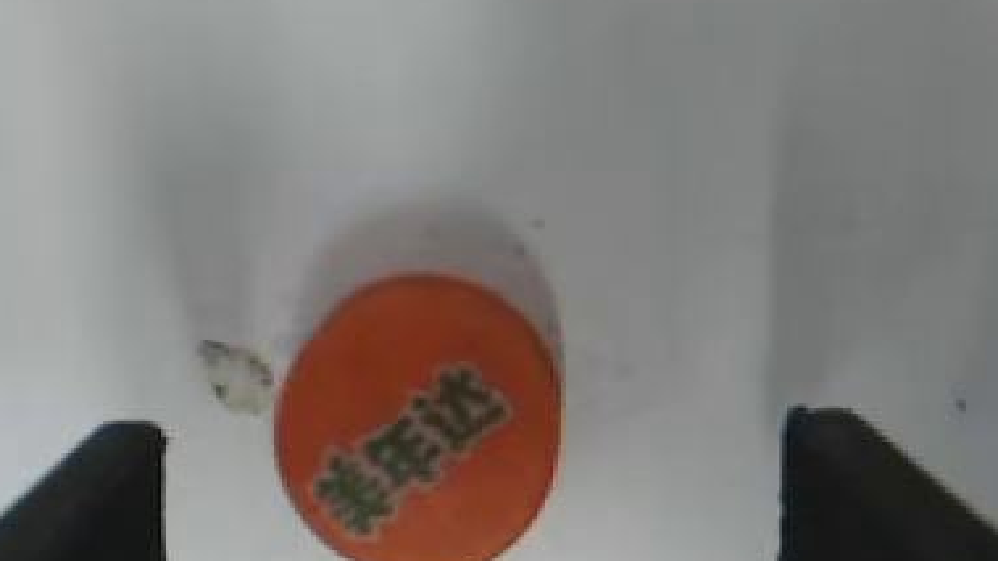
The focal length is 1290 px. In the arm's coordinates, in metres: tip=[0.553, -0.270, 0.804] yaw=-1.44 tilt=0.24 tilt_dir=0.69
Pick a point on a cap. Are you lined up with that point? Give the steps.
Cap: pixel (422, 425)
Going straight down, the gripper lands at: (482, 494)
Offset right in the image ≈ -0.005 m
Offset up in the image ≈ 0.007 m
Image right, in the arm's axes = (cos(yaw), sin(yaw)) = (cos(-1.44), sin(-1.44)) = (0.130, -0.991)
Image up, in the arm's axes = (-sin(yaw), cos(yaw)) = (0.991, 0.130)
Move = offset right · image right + offset up · image up = -0.005 · (0.130, -0.991) + 0.007 · (0.991, 0.130) = (0.006, 0.006) m
Goal = tip + move = (0.553, -0.270) + (0.006, 0.006) = (0.559, -0.264) m
Distance to move = √(0.006² + 0.006²) = 0.008 m
Lined up (within 0.02 m)? 0.008 < 0.02, so yes
